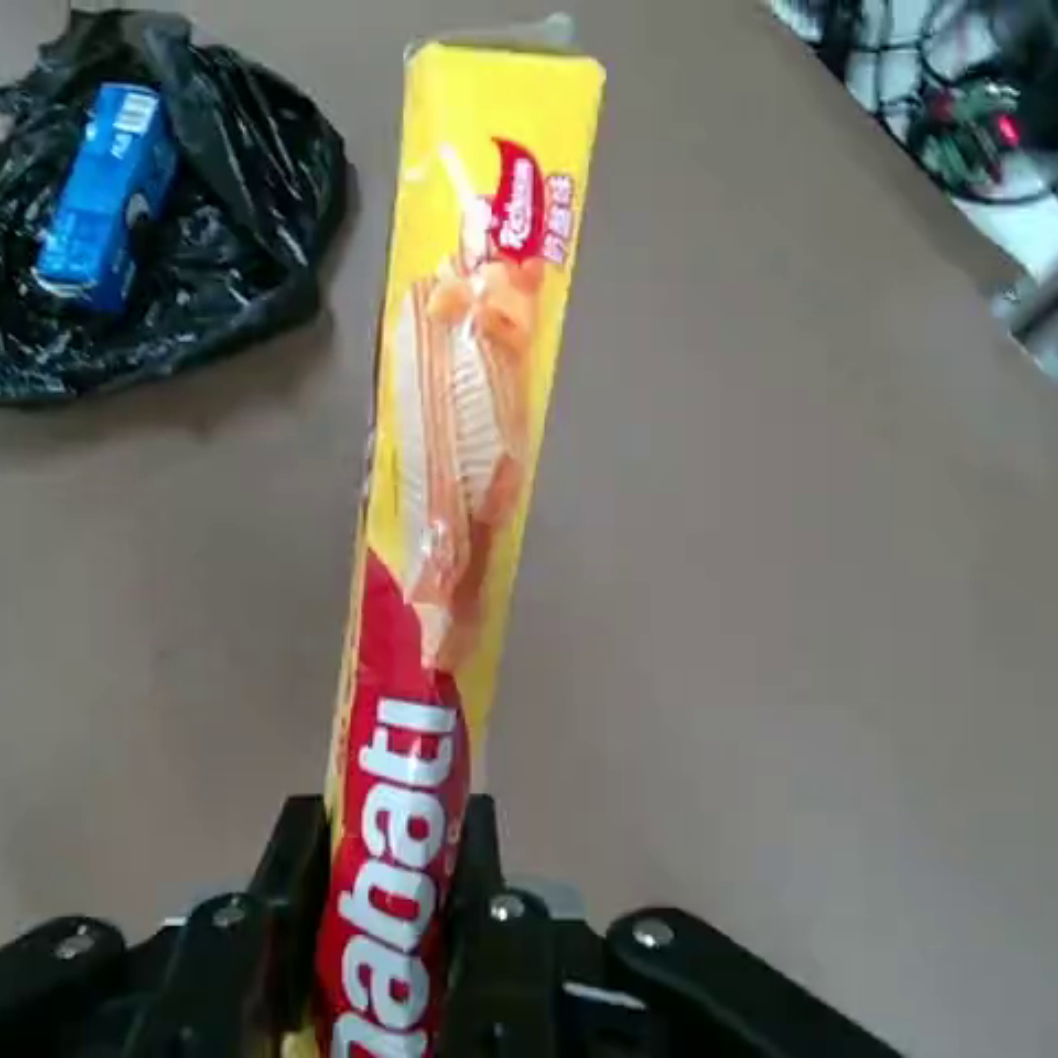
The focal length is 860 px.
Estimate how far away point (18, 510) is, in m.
0.695
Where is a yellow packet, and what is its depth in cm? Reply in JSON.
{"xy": [499, 115], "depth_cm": 10.2}
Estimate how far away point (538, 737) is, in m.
0.589
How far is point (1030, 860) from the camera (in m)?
0.526
